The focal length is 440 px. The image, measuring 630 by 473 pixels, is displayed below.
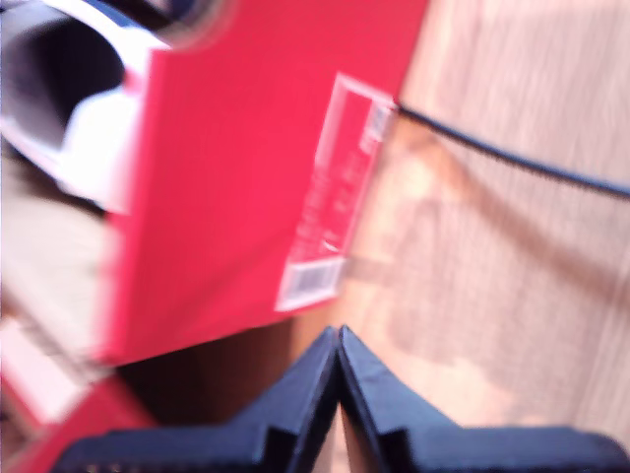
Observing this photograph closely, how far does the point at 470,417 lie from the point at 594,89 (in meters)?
0.13

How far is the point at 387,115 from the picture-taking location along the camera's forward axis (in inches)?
7.23

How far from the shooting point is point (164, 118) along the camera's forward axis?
0.10m

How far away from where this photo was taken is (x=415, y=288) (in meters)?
0.19

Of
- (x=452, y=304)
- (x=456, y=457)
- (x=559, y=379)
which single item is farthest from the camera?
(x=452, y=304)

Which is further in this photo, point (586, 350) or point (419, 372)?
point (419, 372)

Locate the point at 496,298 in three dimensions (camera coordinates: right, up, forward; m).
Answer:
(0.066, -0.020, 0.172)

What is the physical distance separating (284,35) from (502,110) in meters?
0.09

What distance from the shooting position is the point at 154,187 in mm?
109

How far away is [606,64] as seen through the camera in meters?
0.15

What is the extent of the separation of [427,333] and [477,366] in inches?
0.92

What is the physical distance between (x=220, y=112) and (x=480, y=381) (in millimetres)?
141

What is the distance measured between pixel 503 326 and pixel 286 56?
0.12m

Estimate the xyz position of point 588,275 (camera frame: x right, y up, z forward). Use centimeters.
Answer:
(9.0, -1.0, 15.4)

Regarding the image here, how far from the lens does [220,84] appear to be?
0.370 ft

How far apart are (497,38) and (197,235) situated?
0.13 m

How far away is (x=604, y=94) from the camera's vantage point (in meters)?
0.15

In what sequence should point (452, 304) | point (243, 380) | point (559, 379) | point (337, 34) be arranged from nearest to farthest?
point (337, 34)
point (559, 379)
point (452, 304)
point (243, 380)

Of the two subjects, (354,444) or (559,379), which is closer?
(354,444)

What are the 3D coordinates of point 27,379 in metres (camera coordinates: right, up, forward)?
(-0.237, -0.107, 0.354)

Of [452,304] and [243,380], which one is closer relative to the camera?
[452,304]

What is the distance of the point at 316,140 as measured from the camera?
0.15 metres

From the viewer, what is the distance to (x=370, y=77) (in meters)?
0.16
